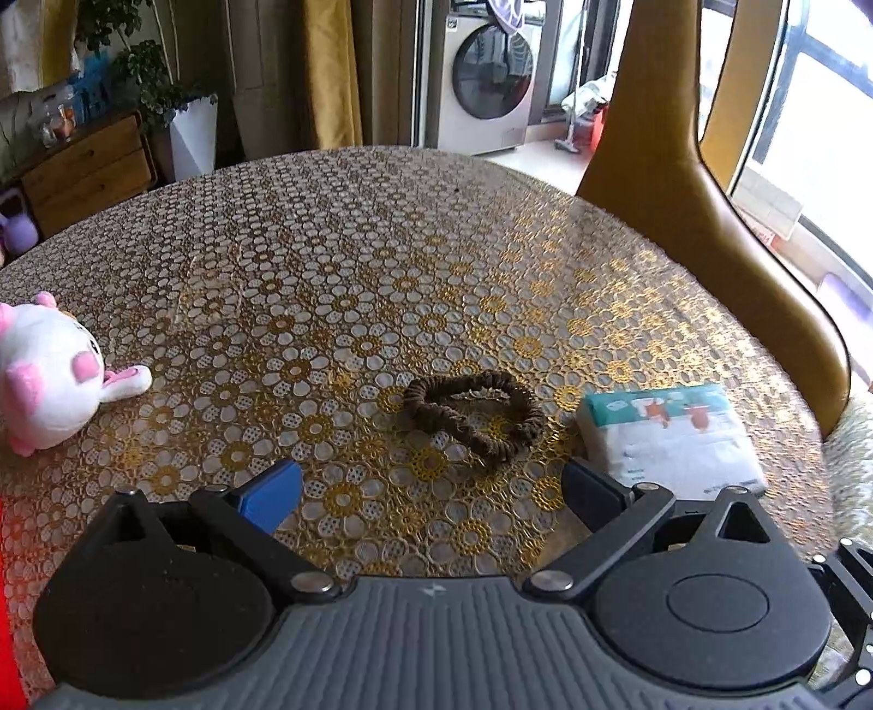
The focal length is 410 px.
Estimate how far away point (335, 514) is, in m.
0.193
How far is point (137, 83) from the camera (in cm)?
95.7
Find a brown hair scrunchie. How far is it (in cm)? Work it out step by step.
Pixel: (425, 395)
Edge pixels: (419, 378), (538, 437)
Size in pixels = √((538 - 419)² + (437 - 378)²) = 133 px
True size ≈ 7.6 cm
Distance from the camera = focal length · true size / size in pixels = 410 · 7.6 / 133 = 23.4 cm
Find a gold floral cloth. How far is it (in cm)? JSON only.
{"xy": [283, 294], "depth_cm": 29.5}
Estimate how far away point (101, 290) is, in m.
0.297
